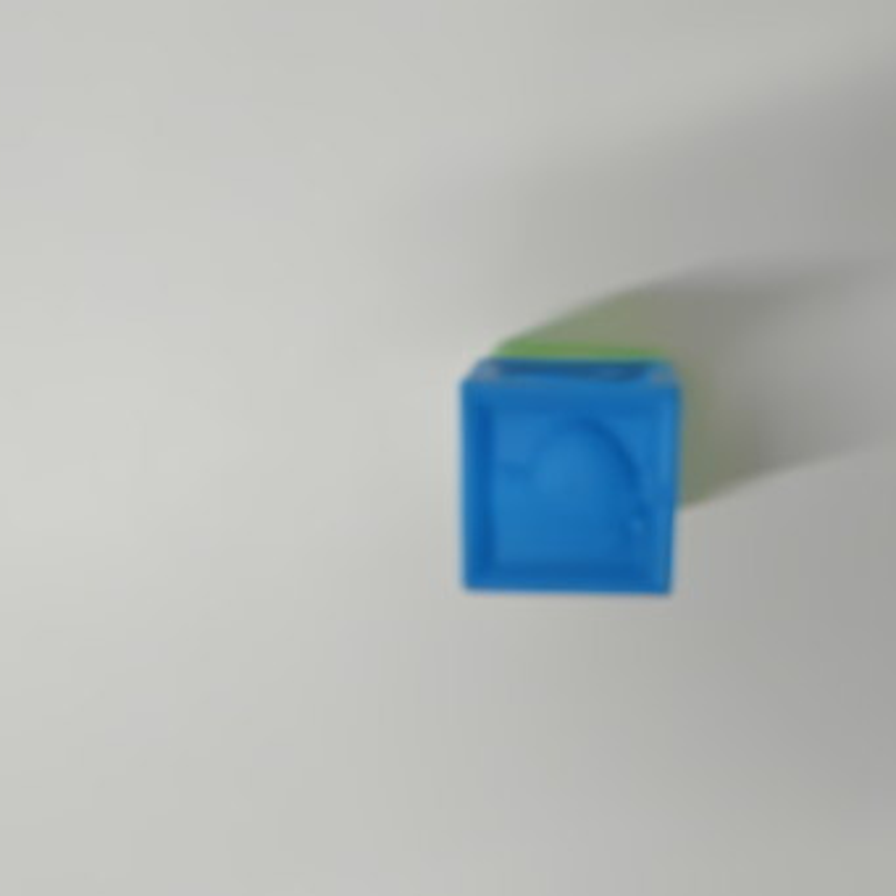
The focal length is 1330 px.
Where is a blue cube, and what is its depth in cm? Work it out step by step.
Location: (574, 442)
Opposite edges: (463, 475), (676, 475)
Size in the image = 676 - 463 = 213 px
Real size ≈ 5.3 cm
Depth = focal length * real size / size in the image = 1330 * 5.3 / 213 = 33.1 cm
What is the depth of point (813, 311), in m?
0.414
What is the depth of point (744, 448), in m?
0.427
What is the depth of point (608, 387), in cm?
32.3
